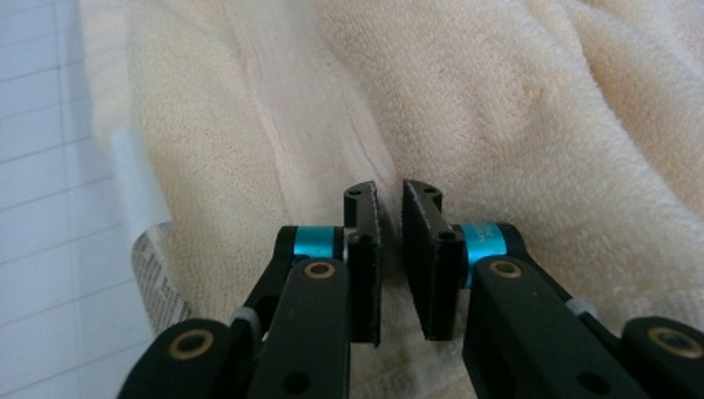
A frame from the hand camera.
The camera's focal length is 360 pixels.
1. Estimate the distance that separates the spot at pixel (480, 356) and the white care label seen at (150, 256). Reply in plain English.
approx 0.087 m
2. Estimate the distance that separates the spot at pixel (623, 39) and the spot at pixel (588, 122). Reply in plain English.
approx 0.063 m
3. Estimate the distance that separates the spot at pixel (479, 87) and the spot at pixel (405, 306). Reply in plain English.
approx 0.075 m
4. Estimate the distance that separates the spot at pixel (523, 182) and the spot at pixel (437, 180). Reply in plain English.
approx 0.025 m
